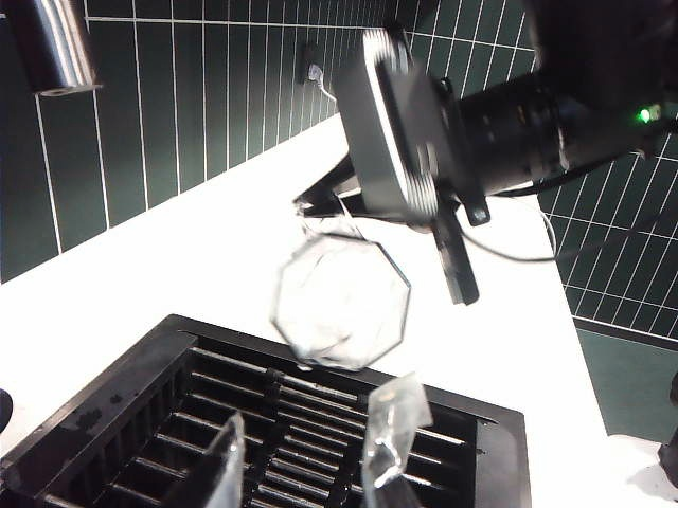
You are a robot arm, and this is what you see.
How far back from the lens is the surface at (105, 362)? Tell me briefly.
Close to 472 mm.
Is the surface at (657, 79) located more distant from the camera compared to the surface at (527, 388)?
Nope.
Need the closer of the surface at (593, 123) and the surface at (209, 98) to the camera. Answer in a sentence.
The surface at (593, 123) is closer to the camera.
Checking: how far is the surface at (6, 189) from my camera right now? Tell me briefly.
Estimated at 450 mm.
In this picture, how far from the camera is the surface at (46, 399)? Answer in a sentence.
The depth is 422 mm.
